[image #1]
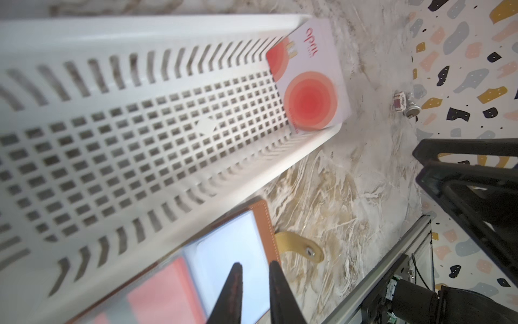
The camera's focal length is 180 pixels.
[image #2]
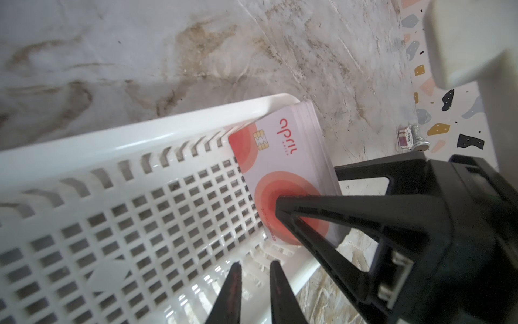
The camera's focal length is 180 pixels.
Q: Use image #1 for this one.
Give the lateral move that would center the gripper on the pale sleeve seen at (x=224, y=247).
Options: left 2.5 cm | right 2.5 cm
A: left 2.5 cm
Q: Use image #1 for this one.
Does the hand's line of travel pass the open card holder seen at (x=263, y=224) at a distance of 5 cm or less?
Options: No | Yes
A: Yes
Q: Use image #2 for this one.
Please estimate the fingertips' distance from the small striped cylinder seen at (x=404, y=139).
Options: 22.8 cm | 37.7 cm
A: 37.7 cm
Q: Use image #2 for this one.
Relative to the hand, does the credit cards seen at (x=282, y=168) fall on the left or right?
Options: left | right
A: right
